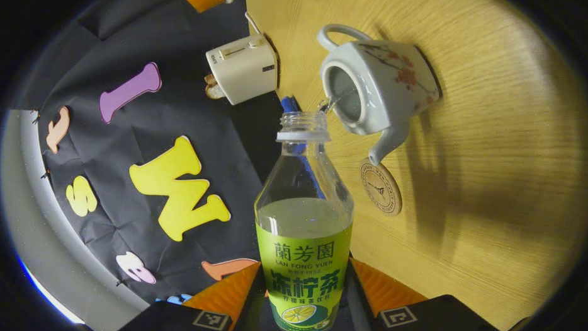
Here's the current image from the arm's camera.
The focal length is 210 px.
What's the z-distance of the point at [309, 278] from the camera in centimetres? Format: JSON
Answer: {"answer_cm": 9.7}
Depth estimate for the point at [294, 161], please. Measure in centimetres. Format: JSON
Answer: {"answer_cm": 11.0}
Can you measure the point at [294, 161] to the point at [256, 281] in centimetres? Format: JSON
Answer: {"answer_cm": 9.0}
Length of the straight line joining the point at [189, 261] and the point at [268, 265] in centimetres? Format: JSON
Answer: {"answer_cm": 78.5}
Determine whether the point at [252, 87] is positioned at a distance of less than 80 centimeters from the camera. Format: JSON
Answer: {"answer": true}
